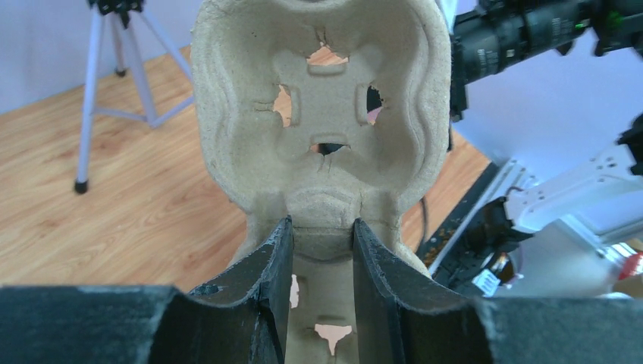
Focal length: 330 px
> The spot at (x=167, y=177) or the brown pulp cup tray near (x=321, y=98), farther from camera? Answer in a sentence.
Looking at the spot at (x=167, y=177) and the brown pulp cup tray near (x=321, y=98), the one further back is the spot at (x=167, y=177).
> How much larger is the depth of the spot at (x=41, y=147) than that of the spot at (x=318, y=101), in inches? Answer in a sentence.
The camera's distance to the spot at (x=41, y=147) is greater than its distance to the spot at (x=318, y=101) by 16.1in.
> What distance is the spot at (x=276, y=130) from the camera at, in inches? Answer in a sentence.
The spot at (x=276, y=130) sits 6.3in from the camera.
